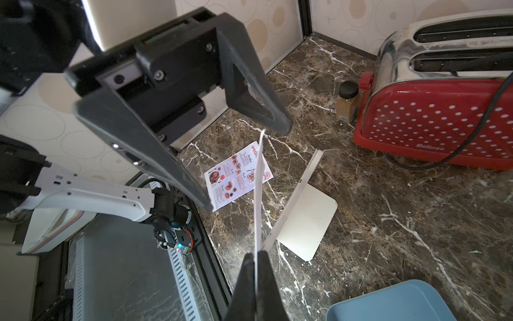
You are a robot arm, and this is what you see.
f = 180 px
- Exchanging the toaster with the menu, does the toaster travel toward the image's right or left side?
= left
- Were the menu and the toaster swapped, would the camera then see the menu to the right or left of the toaster?
= right
- If the image is revealed gradually from the bottom up, which of the menu or the small bottle at x=348, y=100 appears last?
= the small bottle
